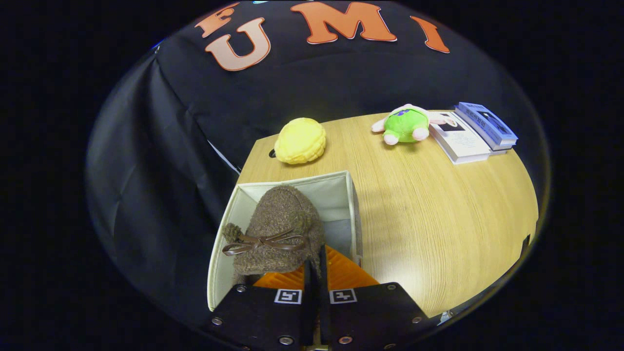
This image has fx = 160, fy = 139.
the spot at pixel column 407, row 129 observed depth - 343 mm
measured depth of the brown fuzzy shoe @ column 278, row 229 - 136 mm
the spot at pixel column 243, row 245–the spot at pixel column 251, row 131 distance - 784 mm
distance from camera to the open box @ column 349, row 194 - 184 mm
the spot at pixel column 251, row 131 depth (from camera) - 751 mm
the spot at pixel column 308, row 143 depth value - 413 mm
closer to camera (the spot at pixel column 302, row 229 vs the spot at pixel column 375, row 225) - the spot at pixel column 302, row 229
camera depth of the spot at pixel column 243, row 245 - 117 mm
